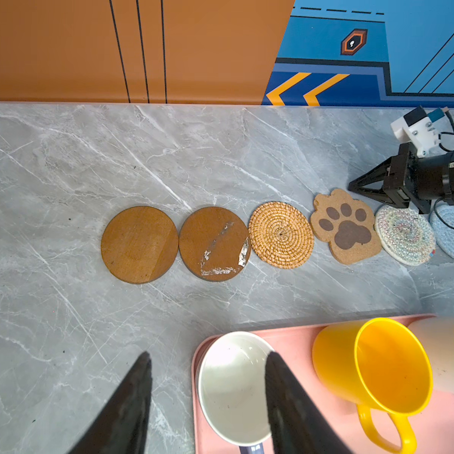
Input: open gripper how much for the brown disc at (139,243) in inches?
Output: 4.2 inches
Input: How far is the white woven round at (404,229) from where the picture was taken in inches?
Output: 17.0 inches
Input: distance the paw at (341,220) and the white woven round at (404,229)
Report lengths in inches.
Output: 4.4 inches
